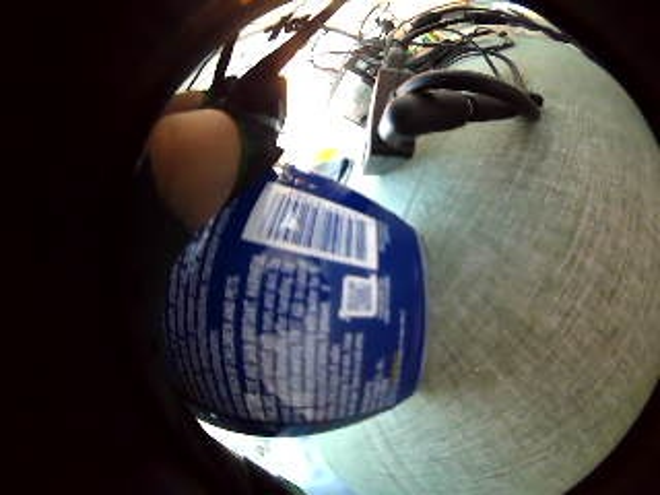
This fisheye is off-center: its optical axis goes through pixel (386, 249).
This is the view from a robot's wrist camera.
Would you say the spot at [240, 236] is behind the spot at [392, 333], depth-wise, from the camera's view? -> No.
What's the range from the camera to the spot at [438, 234]? (in inches) Tell me briefly. -> The depth of the spot at [438, 234] is 3.0 in.
Compared with the spot at [349, 256], is the spot at [419, 141] farther from the camera? -> Yes.
How far does the camera sit from the spot at [438, 207]? (in inches) Answer in a sentence. -> The distance from the camera to the spot at [438, 207] is 3.1 in.
From this vantage point, how far off is the spot at [397, 283]? (in inches) Answer in a sentence. -> Relative to the camera, the spot at [397, 283] sits at a depth of 2.6 in.
